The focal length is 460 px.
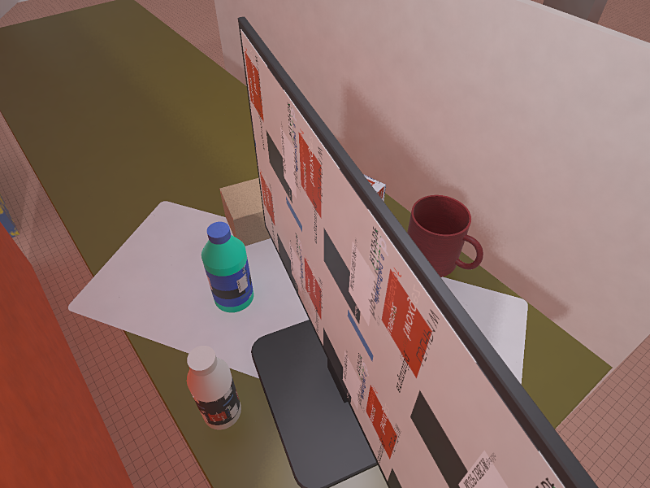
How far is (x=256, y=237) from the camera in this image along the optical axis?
2.595ft

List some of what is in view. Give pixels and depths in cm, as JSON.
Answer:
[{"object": "monitor", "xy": [376, 328], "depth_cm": 35.7}, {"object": "bottle", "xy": [227, 269], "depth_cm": 62.8}, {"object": "mug", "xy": [443, 222], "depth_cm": 77.2}]

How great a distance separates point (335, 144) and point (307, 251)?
0.601 feet

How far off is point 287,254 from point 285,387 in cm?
17.6

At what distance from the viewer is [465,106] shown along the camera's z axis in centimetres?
103.2

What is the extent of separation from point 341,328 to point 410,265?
20.5 centimetres

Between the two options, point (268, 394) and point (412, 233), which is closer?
point (268, 394)

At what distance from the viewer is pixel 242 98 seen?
1121mm

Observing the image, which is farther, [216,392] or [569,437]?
[569,437]

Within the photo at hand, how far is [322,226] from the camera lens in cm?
41.6

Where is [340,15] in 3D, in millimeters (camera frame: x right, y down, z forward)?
(42, -605, 1224)

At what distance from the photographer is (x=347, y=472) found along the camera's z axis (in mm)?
542

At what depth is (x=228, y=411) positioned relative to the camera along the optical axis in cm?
55.8

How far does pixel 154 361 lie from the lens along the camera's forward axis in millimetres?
648

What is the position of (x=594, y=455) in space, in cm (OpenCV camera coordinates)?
(83.5, 65.3, 142.8)

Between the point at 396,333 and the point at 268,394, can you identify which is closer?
the point at 396,333

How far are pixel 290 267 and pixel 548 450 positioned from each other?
0.451m

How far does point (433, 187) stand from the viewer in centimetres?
124.3
